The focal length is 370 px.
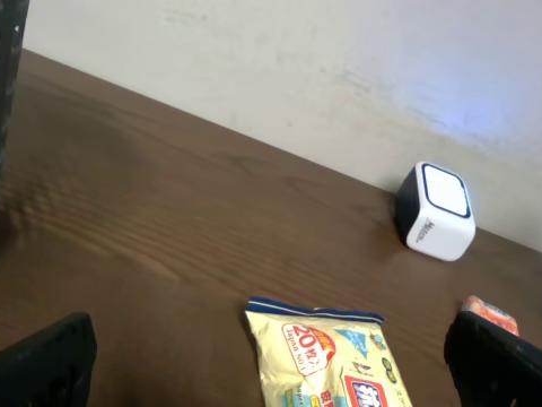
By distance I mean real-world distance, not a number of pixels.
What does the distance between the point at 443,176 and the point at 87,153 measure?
0.477m

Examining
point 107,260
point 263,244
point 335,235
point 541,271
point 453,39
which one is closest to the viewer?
point 107,260

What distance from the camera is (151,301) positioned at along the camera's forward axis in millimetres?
285

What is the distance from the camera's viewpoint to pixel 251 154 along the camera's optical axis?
1.838ft

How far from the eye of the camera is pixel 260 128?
604 millimetres

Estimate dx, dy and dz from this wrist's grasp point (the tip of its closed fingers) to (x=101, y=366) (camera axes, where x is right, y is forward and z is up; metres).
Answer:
(-0.107, 0.137, -0.071)

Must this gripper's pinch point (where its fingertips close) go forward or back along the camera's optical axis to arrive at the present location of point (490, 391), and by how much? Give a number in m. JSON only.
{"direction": "back", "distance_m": 0.021}

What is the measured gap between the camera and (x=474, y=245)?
0.604m

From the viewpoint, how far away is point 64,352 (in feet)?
0.273

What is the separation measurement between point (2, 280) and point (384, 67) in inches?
20.64

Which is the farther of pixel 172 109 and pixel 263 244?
pixel 172 109

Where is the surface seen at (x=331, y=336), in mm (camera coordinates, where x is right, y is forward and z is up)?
(46, 279, -101)

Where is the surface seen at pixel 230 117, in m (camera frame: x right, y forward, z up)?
(-0.066, 0.598, 0.141)

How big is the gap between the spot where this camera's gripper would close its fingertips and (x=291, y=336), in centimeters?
18.4

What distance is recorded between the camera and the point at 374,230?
516mm

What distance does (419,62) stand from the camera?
0.535 meters

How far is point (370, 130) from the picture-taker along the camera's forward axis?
0.593 metres

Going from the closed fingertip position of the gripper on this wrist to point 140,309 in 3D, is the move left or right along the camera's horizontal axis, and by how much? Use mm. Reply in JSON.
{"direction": "left", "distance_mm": 97}

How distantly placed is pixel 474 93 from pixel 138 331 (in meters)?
0.558

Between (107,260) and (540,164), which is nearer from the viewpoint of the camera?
(107,260)

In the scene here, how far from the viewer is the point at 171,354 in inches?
10.12

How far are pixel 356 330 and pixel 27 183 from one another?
1.057ft

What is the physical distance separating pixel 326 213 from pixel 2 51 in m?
0.399

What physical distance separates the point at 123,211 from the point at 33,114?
7.57 inches

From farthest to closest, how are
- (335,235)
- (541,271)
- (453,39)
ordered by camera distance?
1. (541,271)
2. (453,39)
3. (335,235)

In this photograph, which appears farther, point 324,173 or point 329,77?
point 324,173

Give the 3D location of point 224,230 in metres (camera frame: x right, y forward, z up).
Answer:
(-0.050, 0.390, -0.028)
